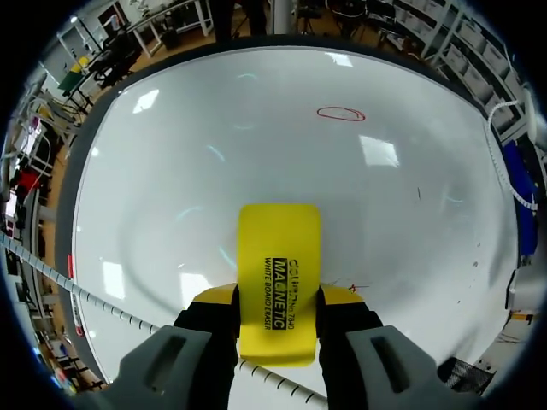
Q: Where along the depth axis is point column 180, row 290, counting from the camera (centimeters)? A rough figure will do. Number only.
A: 12
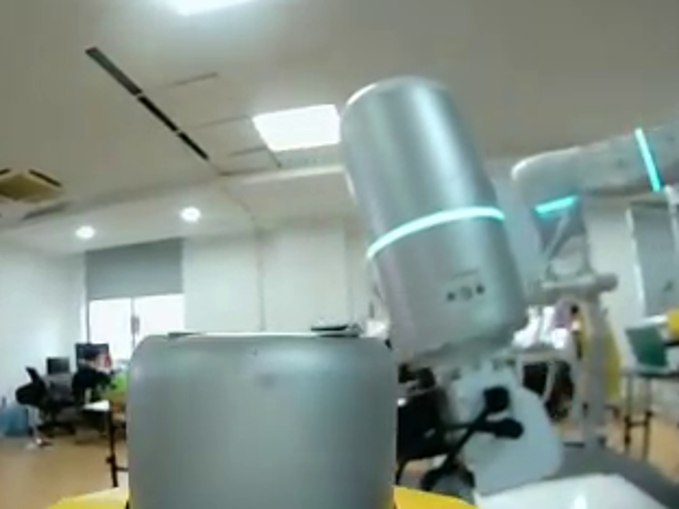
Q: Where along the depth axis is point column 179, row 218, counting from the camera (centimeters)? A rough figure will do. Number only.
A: 481
